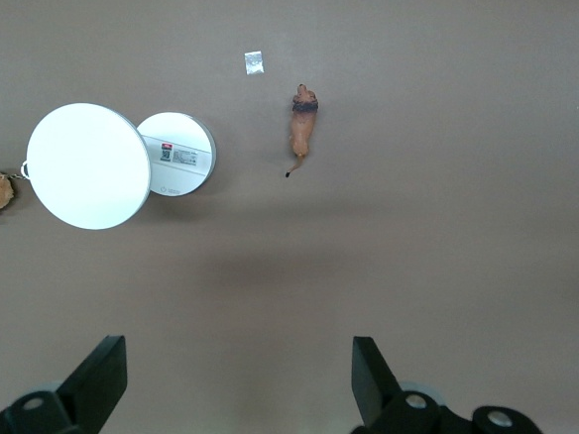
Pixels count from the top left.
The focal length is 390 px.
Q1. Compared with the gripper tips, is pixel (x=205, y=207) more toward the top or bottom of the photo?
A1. Top

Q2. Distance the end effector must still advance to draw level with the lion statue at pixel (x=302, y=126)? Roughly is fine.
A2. 14 in

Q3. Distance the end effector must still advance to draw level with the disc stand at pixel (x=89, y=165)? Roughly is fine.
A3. 8 in

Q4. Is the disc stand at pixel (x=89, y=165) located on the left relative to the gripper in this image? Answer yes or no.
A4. Yes

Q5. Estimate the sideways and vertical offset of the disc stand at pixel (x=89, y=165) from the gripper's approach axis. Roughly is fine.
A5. 6 in left, 3 in up

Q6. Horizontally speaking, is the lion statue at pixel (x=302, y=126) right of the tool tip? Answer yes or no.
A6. Yes

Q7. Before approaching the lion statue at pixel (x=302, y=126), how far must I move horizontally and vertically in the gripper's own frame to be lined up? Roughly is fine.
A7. 2 in right, 5 in up

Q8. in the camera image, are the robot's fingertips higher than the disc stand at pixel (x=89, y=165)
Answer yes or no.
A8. No

